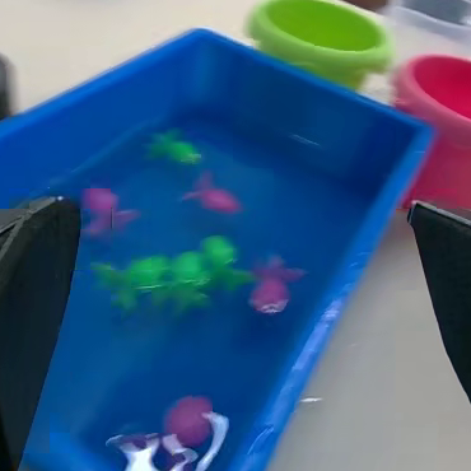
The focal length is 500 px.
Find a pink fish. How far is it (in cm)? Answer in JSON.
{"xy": [101, 201], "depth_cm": 31.2}
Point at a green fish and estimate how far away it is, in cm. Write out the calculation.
Location: (166, 147)
Edge pixels: (153, 141), (196, 151)
Size in pixels = sqrt((196 - 153)^2 + (151 - 141)^2) = 44 px
Physical size: about 3.4 cm
Distance = focal length * physical size / size in pixels = 500 * 3.4 / 44 = 38.6 cm
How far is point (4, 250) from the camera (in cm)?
6.9
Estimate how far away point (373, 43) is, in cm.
43.2
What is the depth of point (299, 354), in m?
0.194
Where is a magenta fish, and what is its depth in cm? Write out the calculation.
Location: (271, 295)
Edge pixels: (255, 276), (287, 295)
Size in pixels = sqrt((287 - 255)^2 + (295 - 276)^2) = 37 px
Physical size: about 2.2 cm
Distance = focal length * physical size / size in pixels = 500 * 2.2 / 37 = 29.7 cm
